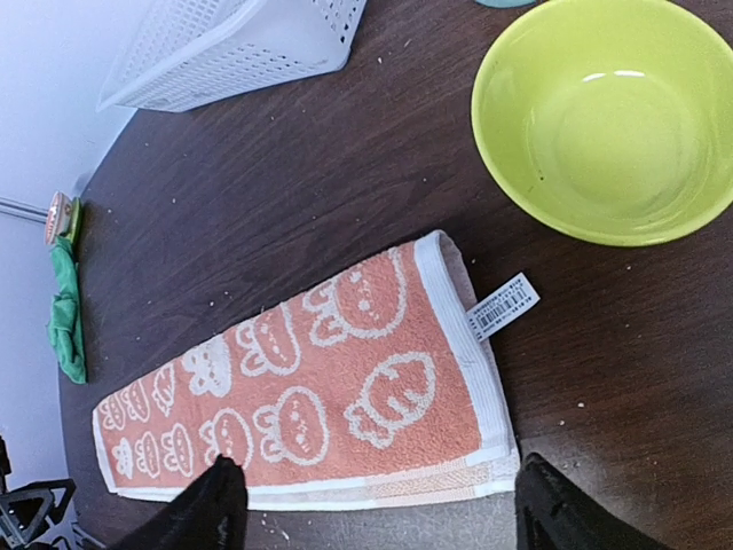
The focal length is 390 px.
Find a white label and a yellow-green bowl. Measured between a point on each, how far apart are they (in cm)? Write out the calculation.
White label: at (504, 305), depth ≈ 16.9 cm
Yellow-green bowl: at (608, 116), depth ≈ 14.6 cm
Difference in the image plane ≈ 10.0 cm
Depth difference = 16.9 - 14.6 = 2.3 cm
Distance = sqrt(difference in the image plane^2 + depth difference^2) = sqrt(10.0^2 + 2.3^2) = 10.3 cm
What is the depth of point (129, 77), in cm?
36.1
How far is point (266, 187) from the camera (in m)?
0.285
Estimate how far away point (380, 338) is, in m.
0.185
